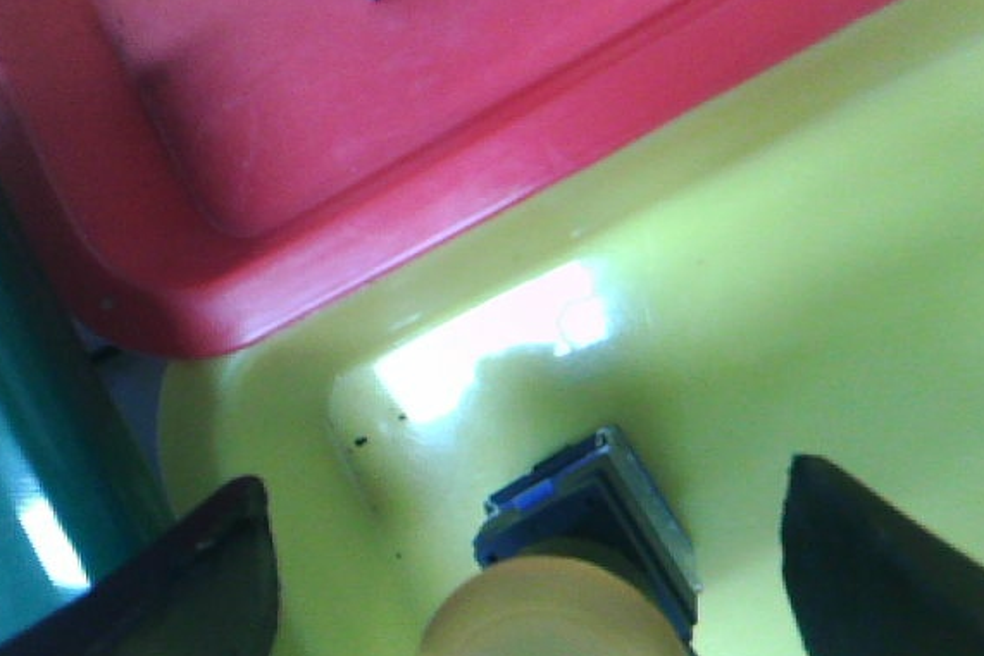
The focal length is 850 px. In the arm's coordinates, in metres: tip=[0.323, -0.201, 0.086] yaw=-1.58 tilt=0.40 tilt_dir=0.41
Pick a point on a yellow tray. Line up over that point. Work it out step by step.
Yellow tray: at (826, 266)
Where the gripper would land: (542, 534)
Gap right in the image ≈ 0.050 m
Gap up in the image ≈ 0.038 m
Image right, in the arm's axes = (cos(yaw), sin(yaw)) = (cos(-1.58), sin(-1.58)) = (-0.009, -1.000)
Image up, in the arm's axes = (-sin(yaw), cos(yaw)) = (1.000, -0.009)
Move = gap right · image right + gap up · image up = 0.050 · (-0.009, -1.000) + 0.038 · (1.000, -0.009) = (0.038, -0.050) m
Goal = tip + move = (0.323, -0.201) + (0.038, -0.050) = (0.361, -0.251) m
Distance to move = √(0.038² + (-0.050)²) = 0.063 m
Lined up to begin with (within 0.02 m)? 0.063 ≥ 0.02, so no
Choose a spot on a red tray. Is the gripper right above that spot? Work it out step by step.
Red tray: at (224, 136)
Where the gripper would land: (542, 534)
Gap right in the image ≈ -0.082 m
Gap up in the image ≈ 0.071 m
Image right, in the arm's axes = (cos(yaw), sin(yaw)) = (cos(-1.58), sin(-1.58)) = (-0.009, -1.000)
Image up, in the arm's axes = (-sin(yaw), cos(yaw)) = (1.000, -0.009)
Move = gap right · image right + gap up · image up = -0.082 · (-0.009, -1.000) + 0.071 · (1.000, -0.009) = (0.072, 0.081) m
Goal = tip + move = (0.323, -0.201) + (0.072, 0.081) = (0.395, -0.120) m
Distance to move = √(0.072² + 0.081²) = 0.108 m
Lined up (within 0.02 m)? 0.108 ≥ 0.02, so no
